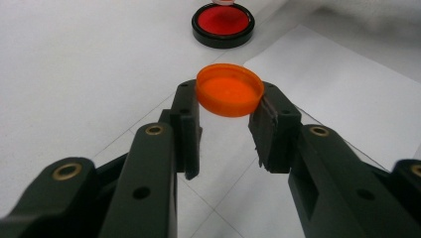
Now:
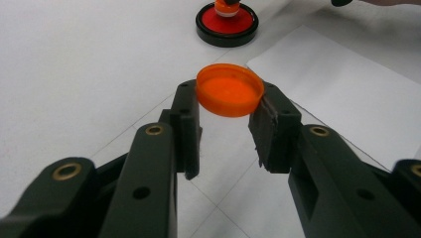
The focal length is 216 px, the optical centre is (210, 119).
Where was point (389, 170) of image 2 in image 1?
[388, 170]
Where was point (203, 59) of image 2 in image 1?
[199, 60]
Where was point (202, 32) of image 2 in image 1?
[198, 34]
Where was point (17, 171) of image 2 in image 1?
[14, 177]
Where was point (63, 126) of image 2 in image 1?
[60, 131]
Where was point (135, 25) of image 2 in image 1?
[132, 28]
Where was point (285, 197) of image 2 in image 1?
[283, 200]
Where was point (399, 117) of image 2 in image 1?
[399, 116]
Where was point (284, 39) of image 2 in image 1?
[281, 39]
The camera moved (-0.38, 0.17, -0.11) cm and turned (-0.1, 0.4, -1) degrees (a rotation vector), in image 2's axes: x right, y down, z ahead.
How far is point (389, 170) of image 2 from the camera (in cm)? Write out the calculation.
Same point in image 1: (388, 170)
Lens distortion: small
Corrected for the turn = (388, 170) rotated by (0.1, -0.4, 1) degrees = (385, 172)
Disparity in x = 385 - 389 = -4 px, too small to triangulate
Depth by eye ≈ 15.5 cm
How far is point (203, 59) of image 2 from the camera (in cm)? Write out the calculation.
Same point in image 1: (199, 60)
Lens distortion: small
Corrected for the turn = (199, 60) rotated by (0.1, -0.4, 1) degrees = (199, 59)
Disparity in x = 199 - 203 = -4 px, too small to triangulate
Depth by eye ≈ 21.9 cm
